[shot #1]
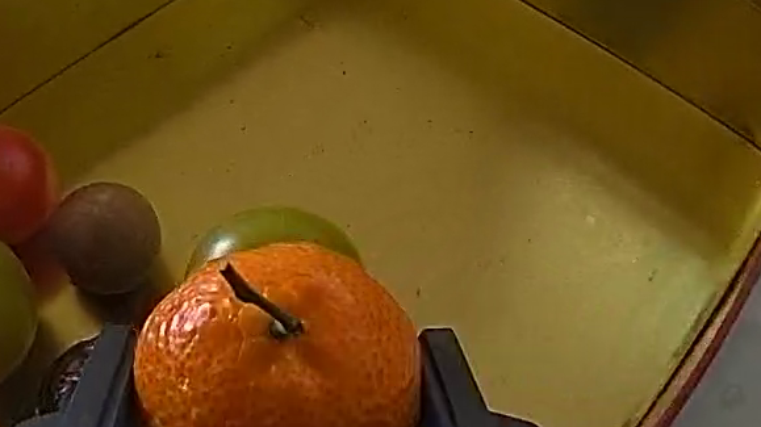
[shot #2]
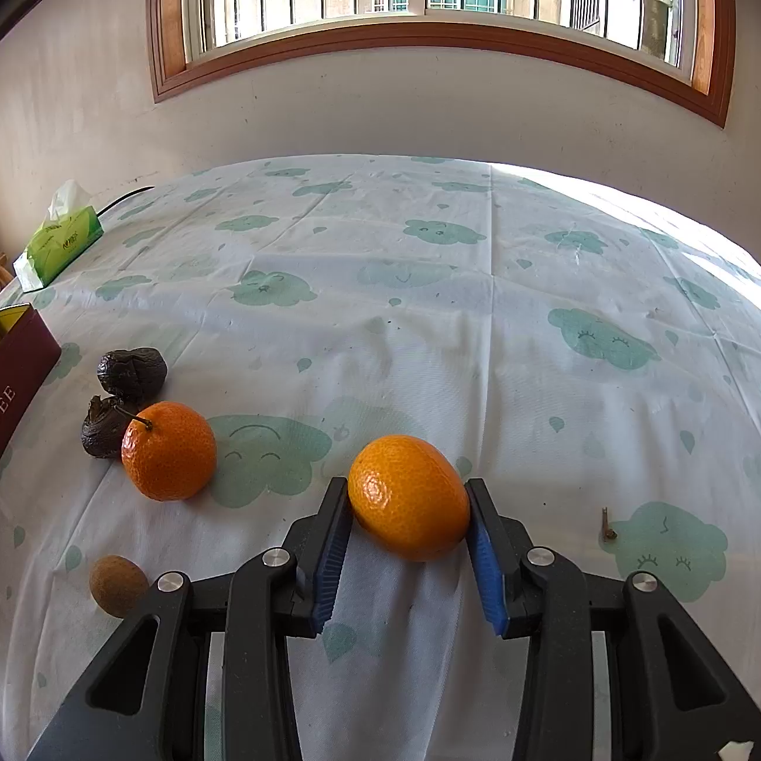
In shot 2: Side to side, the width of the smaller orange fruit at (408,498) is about 4.0 centimetres.
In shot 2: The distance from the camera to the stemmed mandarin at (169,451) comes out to 10.6 centimetres.
